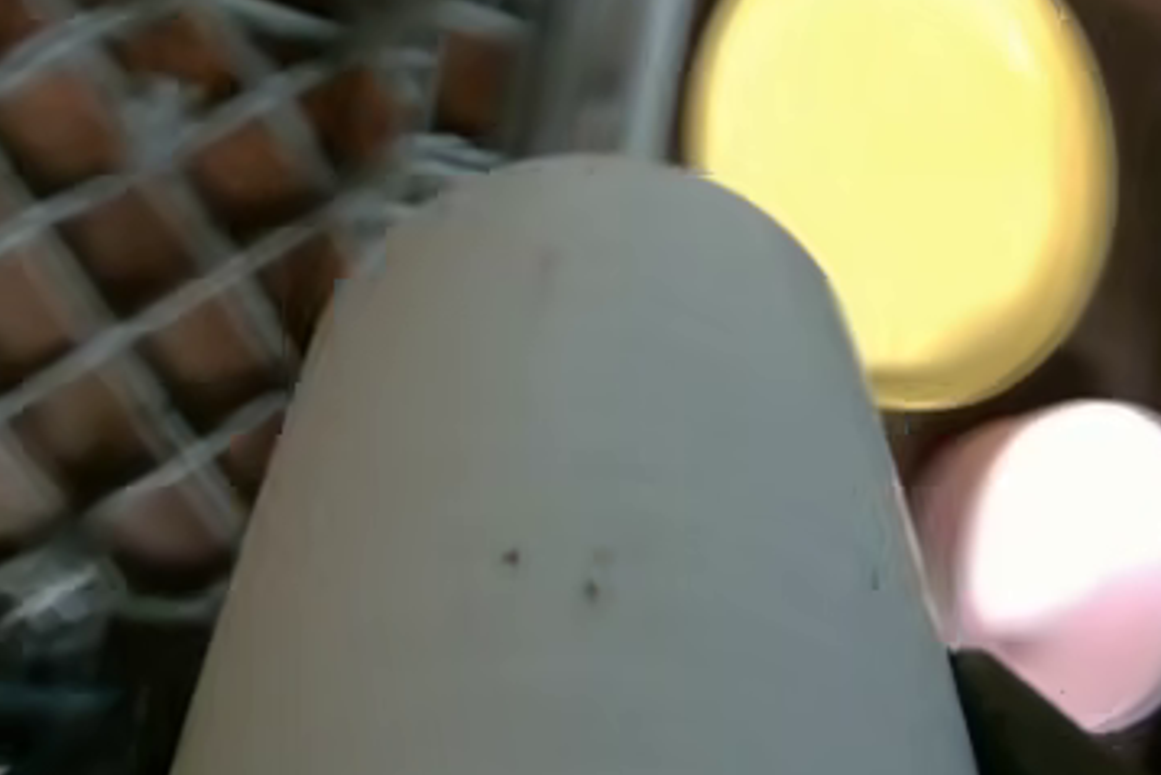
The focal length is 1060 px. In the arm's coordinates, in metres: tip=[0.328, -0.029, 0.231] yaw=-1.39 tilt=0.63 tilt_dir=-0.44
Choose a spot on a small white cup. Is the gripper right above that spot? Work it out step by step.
Small white cup: pixel (1088, 565)
Spot straight below the gripper: (539, 718)
Error right in the image ≈ 0.338 m
Error up in the image ≈ -0.038 m, ignoring height (the point only appears above the landing spot because of the viewpoint)
Image right, in the arm's axes = (cos(yaw), sin(yaw)) = (cos(-1.39), sin(-1.39)) = (0.180, -0.984)
Image up, in the arm's axes = (-sin(yaw), cos(yaw)) = (0.984, 0.180)
Move = error right × image right + error up × image up = 0.338 × (0.180, -0.984) + (-0.038) × (0.984, 0.180) = (0.023, -0.339) m
Target = tip + move = (0.328, -0.029) + (0.023, -0.339) = (0.351, -0.368) m
Distance to move = √(0.023² + (-0.339)²) = 0.340 m
Lined up (within 0.02 m)? 0.340 ≥ 0.02, so no
